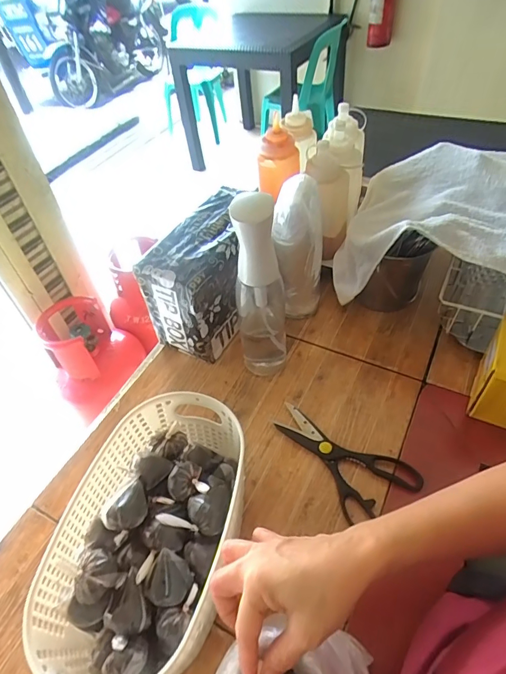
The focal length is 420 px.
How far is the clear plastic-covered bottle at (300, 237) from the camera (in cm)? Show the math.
Edges: (298, 174), (298, 319)
Actual size ≈ 22.4 cm
Apparent size = 319 − 174 = 145 px
Distance = focal length × actual size ÷ apparent size = 420 × 22.4 ÷ 145 = 64.9 cm
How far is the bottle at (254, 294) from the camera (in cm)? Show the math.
Edges: (250, 192), (265, 376)
Actual size ≈ 24.7 cm
Apparent size = √((265 − 250)² + (376 − 192)²) = 185 px
Distance = focal length × actual size ÷ apparent size = 420 × 24.7 ÷ 185 = 56.1 cm
